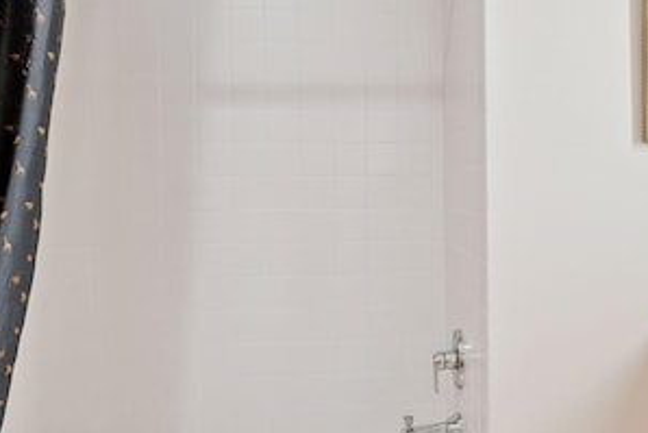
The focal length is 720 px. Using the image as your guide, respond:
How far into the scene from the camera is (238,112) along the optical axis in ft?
7.48

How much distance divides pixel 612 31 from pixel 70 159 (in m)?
1.58

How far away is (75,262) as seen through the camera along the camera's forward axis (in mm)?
2293

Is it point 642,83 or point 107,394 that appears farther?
point 107,394

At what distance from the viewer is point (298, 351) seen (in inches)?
90.9

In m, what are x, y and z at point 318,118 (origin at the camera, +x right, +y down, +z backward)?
(-0.01, -0.31, -2.28)

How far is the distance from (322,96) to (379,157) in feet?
0.85

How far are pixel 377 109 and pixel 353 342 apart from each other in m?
0.74

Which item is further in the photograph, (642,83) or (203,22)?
(203,22)

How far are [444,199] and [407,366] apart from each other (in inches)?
21.6

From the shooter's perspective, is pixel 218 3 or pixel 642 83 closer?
pixel 642 83

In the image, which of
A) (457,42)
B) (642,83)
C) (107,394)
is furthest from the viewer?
(107,394)

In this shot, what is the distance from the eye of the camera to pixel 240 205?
7.52 feet

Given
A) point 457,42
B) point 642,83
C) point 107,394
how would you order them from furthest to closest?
point 107,394
point 457,42
point 642,83

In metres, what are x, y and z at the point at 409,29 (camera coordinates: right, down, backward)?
(0.28, -0.59, -2.27)

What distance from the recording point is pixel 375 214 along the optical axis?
7.52 feet

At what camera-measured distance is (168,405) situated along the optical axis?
2.31 metres

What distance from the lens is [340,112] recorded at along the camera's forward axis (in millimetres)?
2281

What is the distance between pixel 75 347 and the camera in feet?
7.56

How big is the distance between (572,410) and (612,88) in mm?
740

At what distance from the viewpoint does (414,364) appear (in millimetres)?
2305

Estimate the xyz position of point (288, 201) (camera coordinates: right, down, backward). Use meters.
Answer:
(-0.10, -0.05, -2.29)

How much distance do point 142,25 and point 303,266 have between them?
2.87 feet
